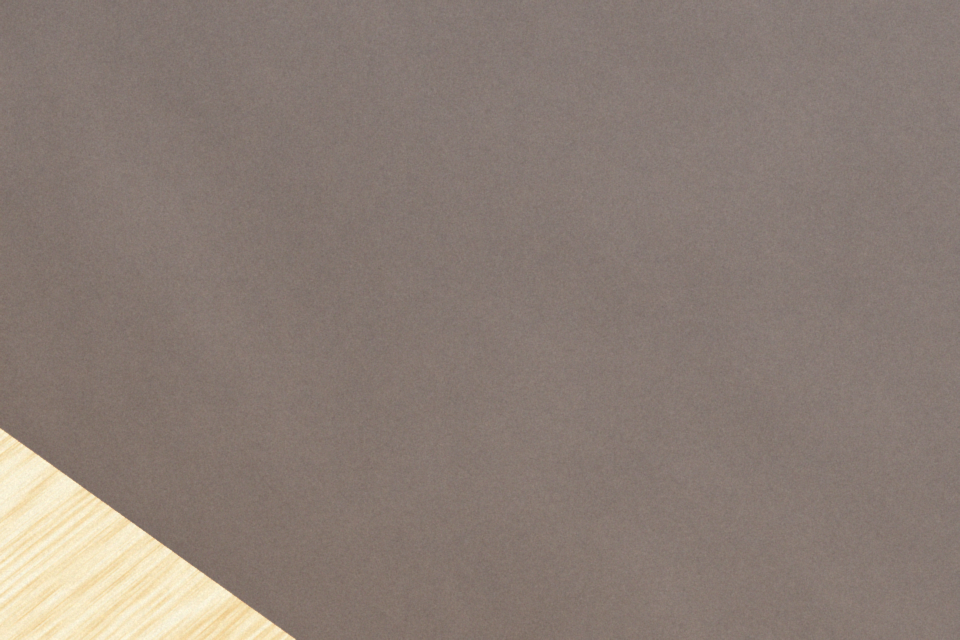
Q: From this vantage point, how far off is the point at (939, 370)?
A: 9.0 inches.
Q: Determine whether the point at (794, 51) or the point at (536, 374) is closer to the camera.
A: The point at (794, 51).
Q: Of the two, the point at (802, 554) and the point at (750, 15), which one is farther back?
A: The point at (802, 554).
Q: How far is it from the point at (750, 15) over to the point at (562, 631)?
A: 5.0 inches.
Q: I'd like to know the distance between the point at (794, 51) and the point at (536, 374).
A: 3.1 inches.
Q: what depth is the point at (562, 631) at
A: 12.4 inches.
